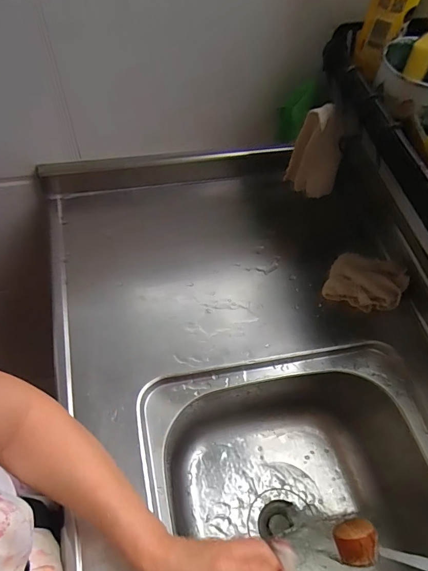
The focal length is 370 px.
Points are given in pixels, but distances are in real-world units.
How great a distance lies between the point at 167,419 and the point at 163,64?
2.631 ft

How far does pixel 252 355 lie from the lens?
1.831ft

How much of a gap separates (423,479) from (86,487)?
58.8 centimetres

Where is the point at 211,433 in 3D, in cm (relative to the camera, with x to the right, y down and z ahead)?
(-0.5, 27.4, 64.7)

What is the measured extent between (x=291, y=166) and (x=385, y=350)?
332mm

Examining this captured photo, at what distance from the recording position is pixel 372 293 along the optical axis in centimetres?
60.8

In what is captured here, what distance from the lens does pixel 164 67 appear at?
0.936 metres

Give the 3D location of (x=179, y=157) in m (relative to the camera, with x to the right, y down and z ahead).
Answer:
(-0.067, -0.234, 0.756)

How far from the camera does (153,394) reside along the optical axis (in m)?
0.513

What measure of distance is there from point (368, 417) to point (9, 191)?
797 mm

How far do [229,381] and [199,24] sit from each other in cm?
62.7

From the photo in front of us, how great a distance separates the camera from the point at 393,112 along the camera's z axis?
20.46 inches

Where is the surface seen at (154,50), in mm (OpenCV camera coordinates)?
(-129, -485, 874)

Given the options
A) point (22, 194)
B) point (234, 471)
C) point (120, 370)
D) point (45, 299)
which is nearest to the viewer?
point (120, 370)

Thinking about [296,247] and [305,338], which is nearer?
[305,338]

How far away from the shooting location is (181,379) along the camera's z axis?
0.532 metres

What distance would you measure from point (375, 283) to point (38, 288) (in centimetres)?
77.0

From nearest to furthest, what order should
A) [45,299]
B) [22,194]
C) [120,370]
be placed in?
[120,370] < [22,194] < [45,299]

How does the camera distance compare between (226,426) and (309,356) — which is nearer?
(309,356)

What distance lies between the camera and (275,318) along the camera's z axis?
23.58 inches

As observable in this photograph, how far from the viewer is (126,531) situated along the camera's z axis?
0.330 m

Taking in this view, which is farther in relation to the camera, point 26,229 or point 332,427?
point 26,229

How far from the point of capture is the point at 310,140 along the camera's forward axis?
606mm
